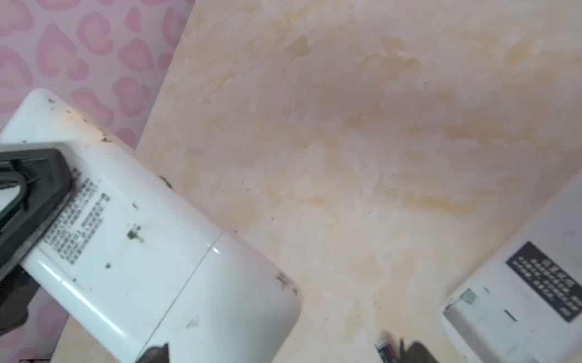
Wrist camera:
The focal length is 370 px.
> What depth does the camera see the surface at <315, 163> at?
33.9 centimetres.
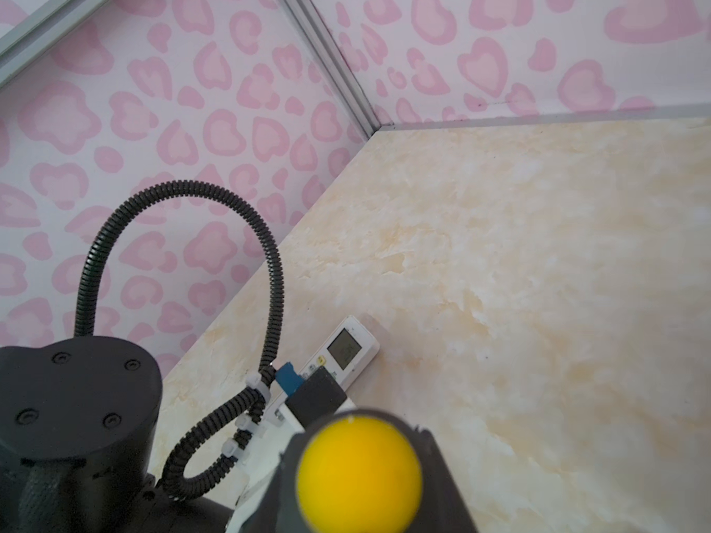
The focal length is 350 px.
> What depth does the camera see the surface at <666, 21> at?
29.1 centimetres.
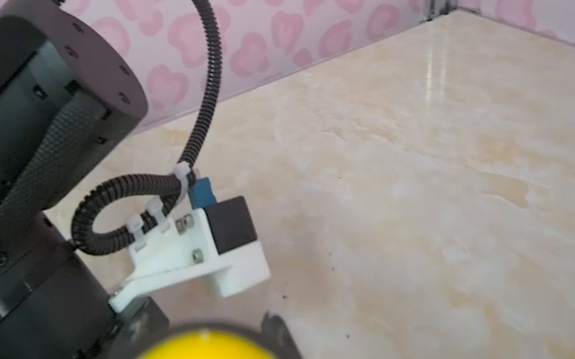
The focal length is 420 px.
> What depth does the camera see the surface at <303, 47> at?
63.4 centimetres.
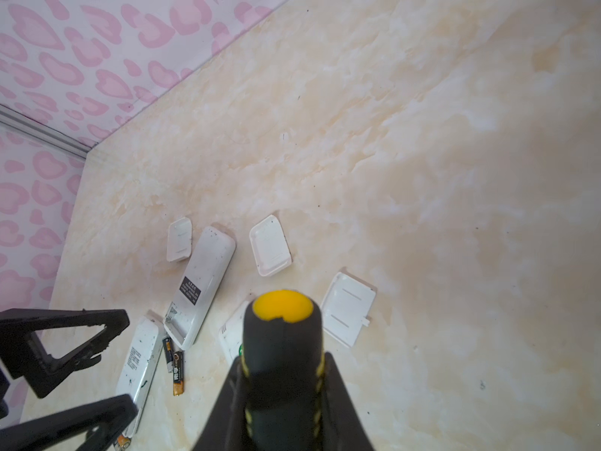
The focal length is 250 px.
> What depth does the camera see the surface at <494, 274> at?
17.9 centimetres.
